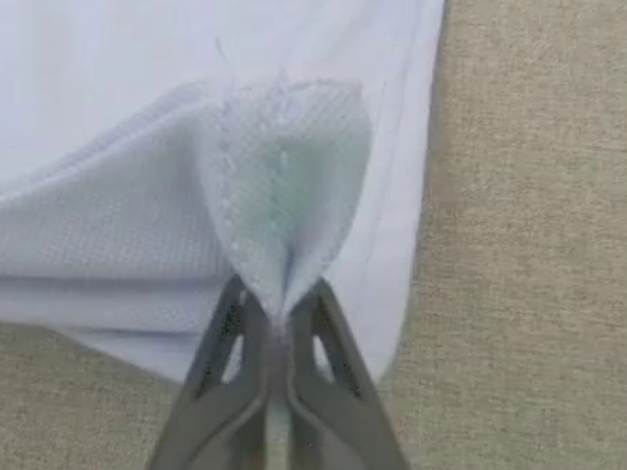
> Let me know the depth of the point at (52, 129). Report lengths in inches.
The camera is 9.1 inches from the point at (52, 129).
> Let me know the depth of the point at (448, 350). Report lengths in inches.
The camera is 8.2 inches from the point at (448, 350).
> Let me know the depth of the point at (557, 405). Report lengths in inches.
The camera is 7.9 inches from the point at (557, 405).
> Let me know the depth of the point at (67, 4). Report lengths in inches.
The camera is 10.6 inches from the point at (67, 4).
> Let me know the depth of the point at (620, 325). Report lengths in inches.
The camera is 8.3 inches from the point at (620, 325).
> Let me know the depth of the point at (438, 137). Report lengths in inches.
The camera is 9.6 inches from the point at (438, 137).
